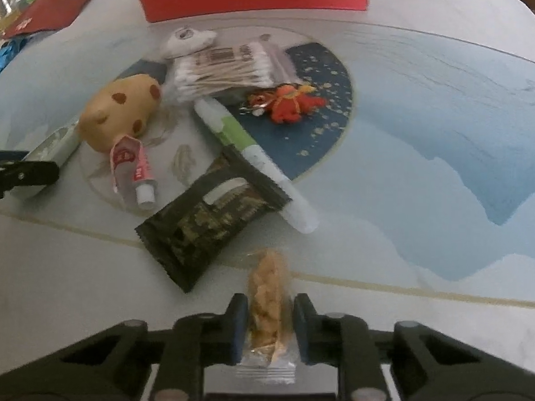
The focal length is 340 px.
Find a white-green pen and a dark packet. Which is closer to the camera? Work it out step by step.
White-green pen: pixel (252, 149), depth ≈ 20.5 cm
Dark packet: pixel (211, 221), depth ≈ 17.2 cm
Comparison: 17.2 < 20.5
Answer: dark packet
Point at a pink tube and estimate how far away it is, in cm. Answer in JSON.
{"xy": [132, 167], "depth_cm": 21.0}
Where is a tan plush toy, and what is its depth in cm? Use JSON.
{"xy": [121, 109], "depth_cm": 21.5}
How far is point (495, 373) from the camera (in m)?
0.056
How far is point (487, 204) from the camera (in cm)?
18.8
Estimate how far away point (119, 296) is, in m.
0.185
